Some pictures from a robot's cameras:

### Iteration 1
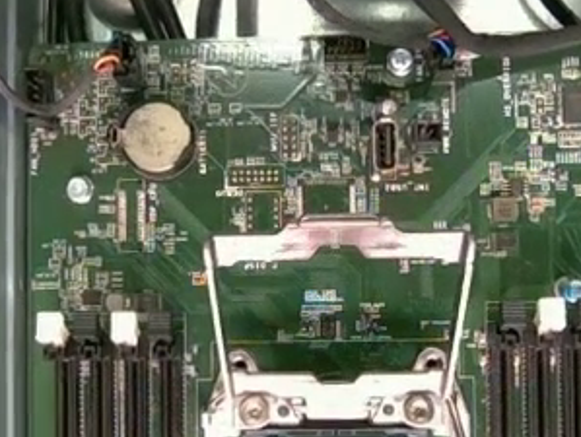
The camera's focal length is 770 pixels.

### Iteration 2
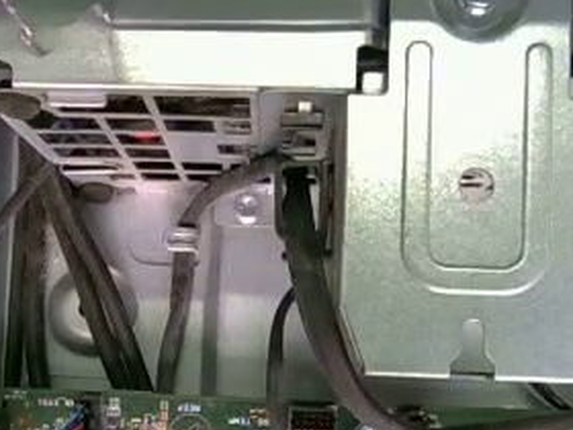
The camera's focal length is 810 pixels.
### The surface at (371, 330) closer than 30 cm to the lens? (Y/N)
Y.

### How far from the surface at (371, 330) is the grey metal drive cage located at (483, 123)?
4.3 cm.

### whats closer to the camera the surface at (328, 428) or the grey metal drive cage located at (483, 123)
The grey metal drive cage located at (483, 123).

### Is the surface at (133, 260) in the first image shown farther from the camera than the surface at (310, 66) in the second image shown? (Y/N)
Y.

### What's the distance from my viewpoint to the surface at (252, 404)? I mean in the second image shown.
22.6 cm.

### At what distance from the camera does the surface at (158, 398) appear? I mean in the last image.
22.5 cm.

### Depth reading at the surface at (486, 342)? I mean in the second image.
14.9 cm.

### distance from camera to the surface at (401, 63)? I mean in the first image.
22.6 cm.

